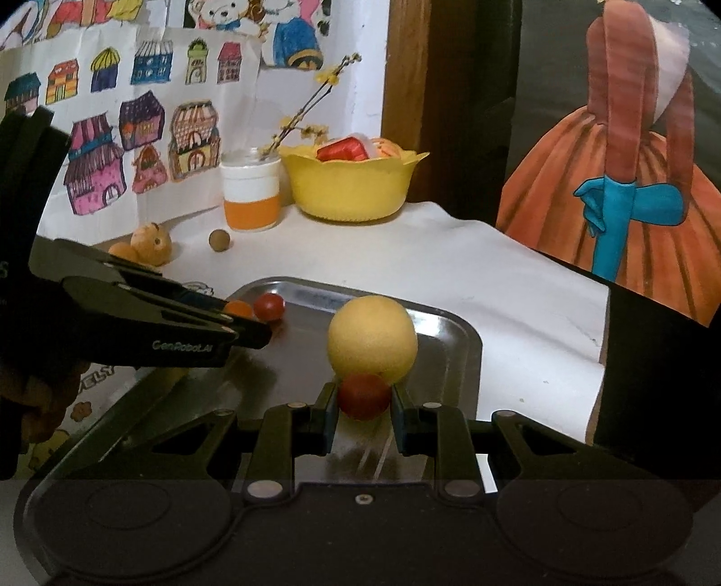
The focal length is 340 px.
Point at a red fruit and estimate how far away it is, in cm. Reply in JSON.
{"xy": [364, 397], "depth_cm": 13.3}
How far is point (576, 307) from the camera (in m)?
0.320
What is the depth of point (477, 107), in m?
0.603
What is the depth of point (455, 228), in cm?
48.2
